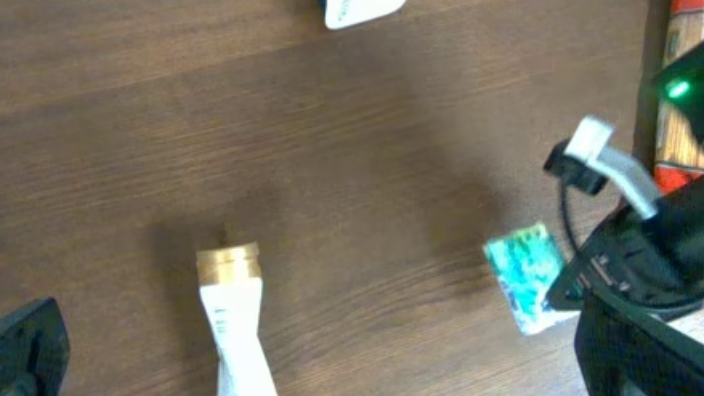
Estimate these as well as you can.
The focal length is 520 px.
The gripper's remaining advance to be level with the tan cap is two hundred thirty-seven millimetres.
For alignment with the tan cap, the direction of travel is left.
